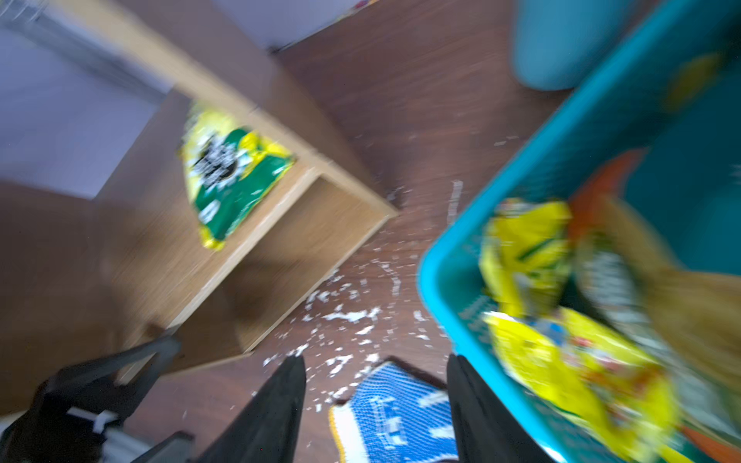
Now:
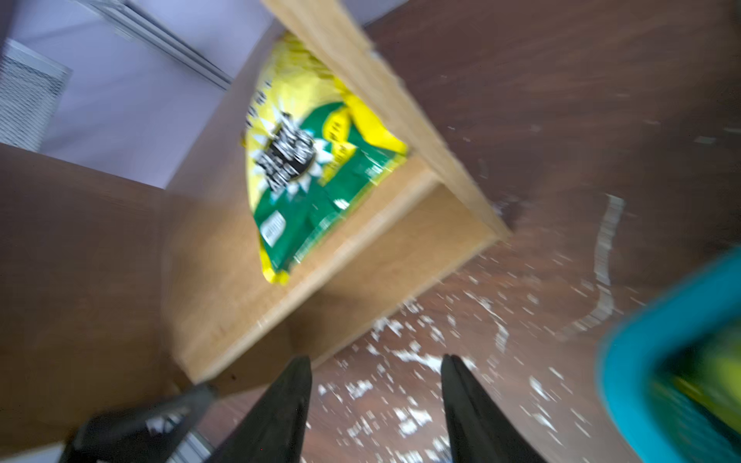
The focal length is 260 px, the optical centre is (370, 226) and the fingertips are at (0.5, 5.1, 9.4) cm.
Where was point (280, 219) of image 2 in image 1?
[214, 205]
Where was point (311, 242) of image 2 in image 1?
[239, 220]
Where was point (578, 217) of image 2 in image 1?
[438, 196]
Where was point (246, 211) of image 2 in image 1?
[185, 206]
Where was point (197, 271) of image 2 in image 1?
[143, 262]
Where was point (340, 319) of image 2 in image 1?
[278, 298]
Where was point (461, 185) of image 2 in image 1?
[338, 176]
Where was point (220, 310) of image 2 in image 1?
[168, 288]
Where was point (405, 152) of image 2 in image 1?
[293, 157]
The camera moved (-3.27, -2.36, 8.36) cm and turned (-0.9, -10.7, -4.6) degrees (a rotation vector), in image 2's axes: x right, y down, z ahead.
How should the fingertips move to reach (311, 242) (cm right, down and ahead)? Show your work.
Match in image 1: (239, 220)
Lens distortion: small
With the camera's turn undone = (239, 220) rotated by (0.9, 10.7, 4.6) degrees = (296, 209)
Parallax in y = 209 - 242 = -33 px
Pixels from centre = 209 - 226 = -17 px
Depth = (focal length * move down - pixels from centre * move ahead) / parallax = (260 * (-2.36) - (-17) * 8.36) / (-33) = (-613.6 - (-142.12)) / (-33) = -471.48 / (-33) = 14.3 cm
Right of the camera = (x - centre x) * depth / focal length = (311 - 370) * 14.3 / 260 = -3.2 cm
Down from the camera = (y - centre y) * depth / focal length = (242 - 226) * 14.3 / 260 = 0.9 cm
Offset = (right, down, depth) - fingertips = (-3.2, 0.9, 14.3) - (0.5, 5.1, 9.4) = (-3.7, -4.2, 4.9) cm
Would the fingertips close on that exact spot? no
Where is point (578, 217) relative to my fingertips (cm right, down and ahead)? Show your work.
Match in image 1: (438, 196)
Lens distortion: small
With the camera's turn undone = (438, 196) rotated by (0.9, 10.7, 4.6) degrees = (496, 198)
Parallax in x = 496 - 578 = -82 px
Pixels from centre = 496 - 370 = 126 px
Depth = (focal length * move right - pixels from centre * move ahead) / parallax = (260 * (-3.27) - 126 * 8.36) / (-82) = (-850.2 - 1053.36) / (-82) = -1903.56 / (-82) = 23.2 cm
Right of the camera = (x - centre x) * depth / focal length = (578 - 370) * 23.2 / 260 = 18.6 cm
Down from the camera = (y - centre y) * depth / focal length = (217 - 226) * 23.2 / 260 = -0.8 cm
Offset = (right, down, depth) - fingertips = (18.6, -0.8, 23.2) - (0.5, 5.1, 9.4) = (18.1, -5.9, 13.8) cm
Would the fingertips close on that exact spot? no
